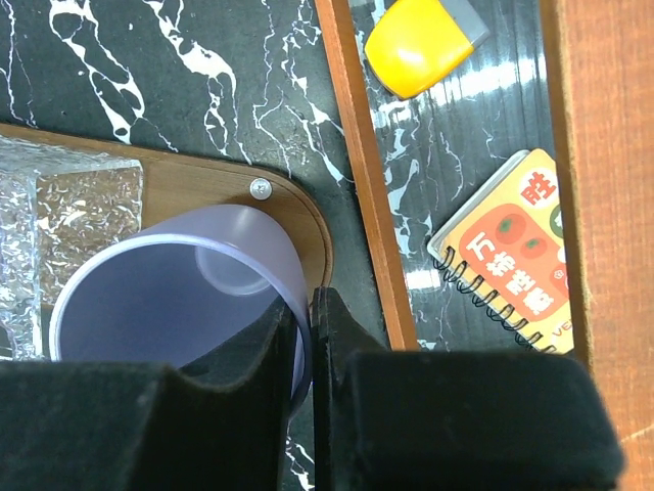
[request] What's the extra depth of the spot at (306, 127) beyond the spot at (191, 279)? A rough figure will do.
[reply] by 42 mm
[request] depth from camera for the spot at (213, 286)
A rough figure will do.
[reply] Roughly 199 mm.
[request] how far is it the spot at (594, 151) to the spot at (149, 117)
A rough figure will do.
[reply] Around 224 mm.
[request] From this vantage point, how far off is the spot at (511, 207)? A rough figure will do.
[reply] Depth: 221 mm.
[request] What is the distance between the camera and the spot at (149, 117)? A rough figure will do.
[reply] Its depth is about 230 mm.
